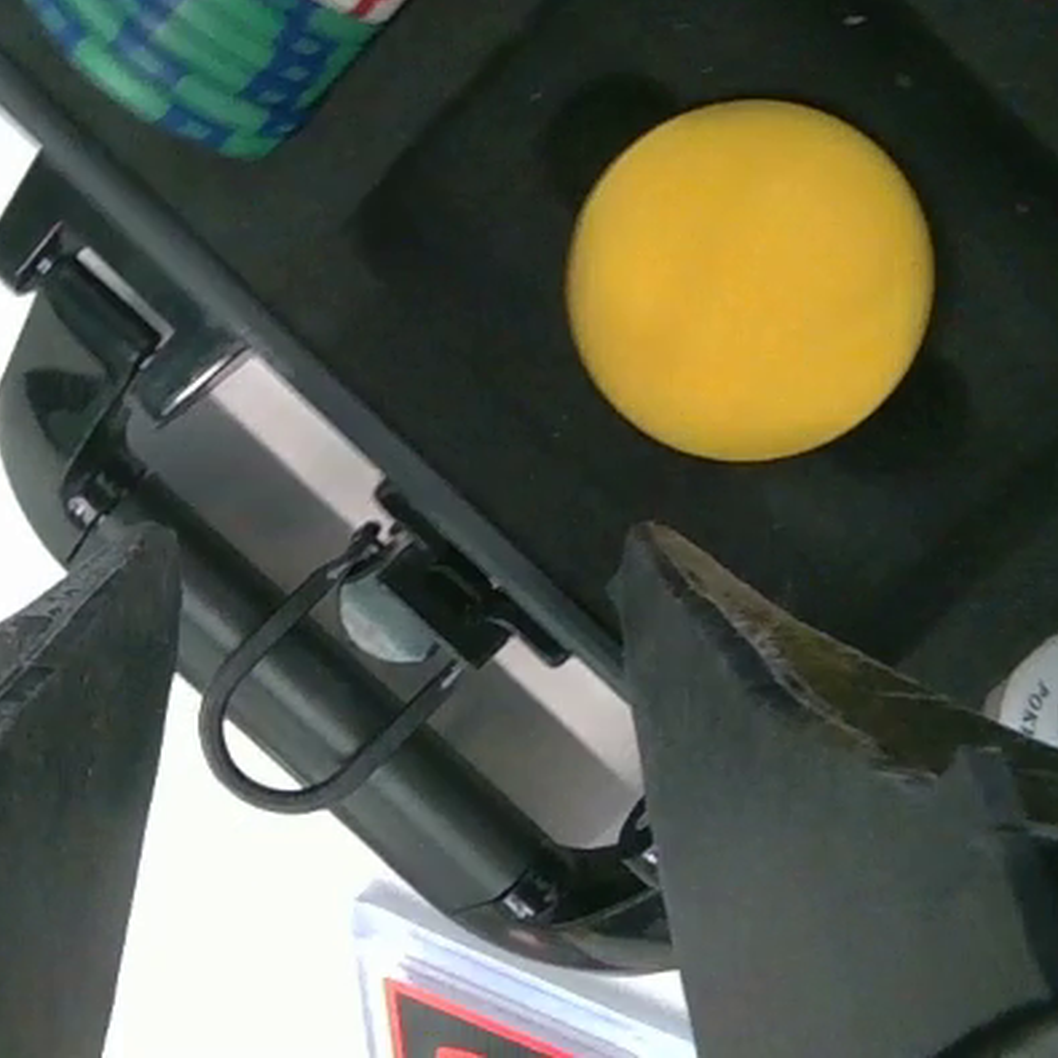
How far does the camera sit from the yellow round button at (753, 274)? Reply in plain English.
Roughly 15.4 centimetres.
Determine the physical width of the yellow round button at (753, 274). Reply in plain English.
I'd estimate 4.9 centimetres.
